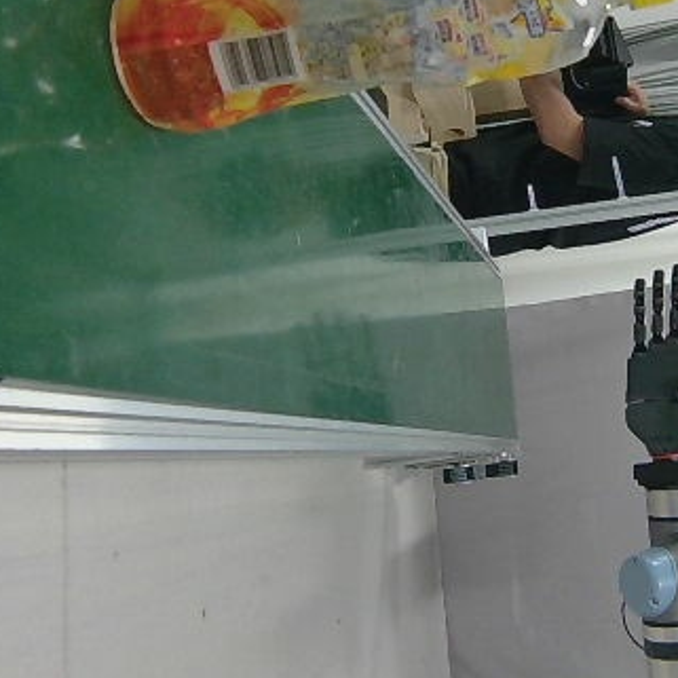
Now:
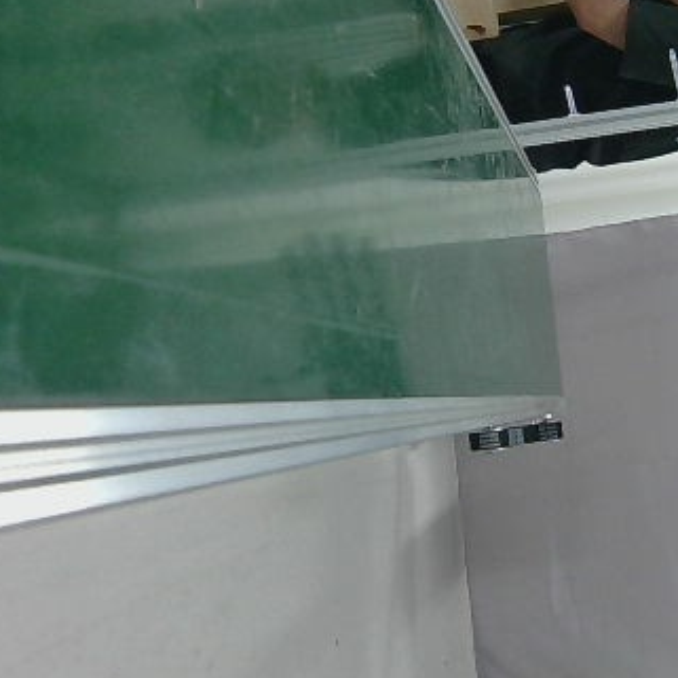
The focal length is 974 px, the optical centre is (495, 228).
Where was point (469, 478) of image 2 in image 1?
[445, 511]
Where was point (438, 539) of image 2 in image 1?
[416, 558]
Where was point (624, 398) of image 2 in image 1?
[573, 443]
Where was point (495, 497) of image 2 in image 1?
[464, 527]
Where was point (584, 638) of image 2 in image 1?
[538, 647]
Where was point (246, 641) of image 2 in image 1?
[281, 605]
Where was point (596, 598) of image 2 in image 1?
[548, 613]
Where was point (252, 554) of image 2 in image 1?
[284, 545]
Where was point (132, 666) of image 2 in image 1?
[216, 605]
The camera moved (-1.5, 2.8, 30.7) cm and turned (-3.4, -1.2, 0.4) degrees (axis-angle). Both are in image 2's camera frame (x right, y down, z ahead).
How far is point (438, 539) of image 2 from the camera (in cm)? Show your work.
Same point in image 1: (416, 558)
Lens distortion: small
Corrected for the turn = (416, 558) rotated by (3.4, 1.2, -0.4) degrees = (440, 495)
Parallax in y = 495 - 539 = -44 px
Pixels from centre = 495 - 228 = 267 px
Depth = (focal length * move down - pixels from centre * move ahead) / parallax = (974 * 2.8 - 267 * 30.7) / (-44) = (2727.2 - 8196.9) / (-44) = -5469.7 / (-44) = 124.3 cm
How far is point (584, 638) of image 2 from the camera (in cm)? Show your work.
Same point in image 1: (538, 647)
Lens distortion: small
Corrected for the turn = (538, 647) rotated by (3.4, 1.2, -0.4) degrees = (560, 580)
Parallax in y = 580 - 638 = -58 px
Pixels from centre = 580 - 228 = 352 px
Depth = (focal length * move down - pixels from centre * move ahead) / parallax = (974 * 2.8 - 352 * 30.7) / (-58) = (2727.2 - 10806.4) / (-58) = -8079.2 / (-58) = 139.3 cm
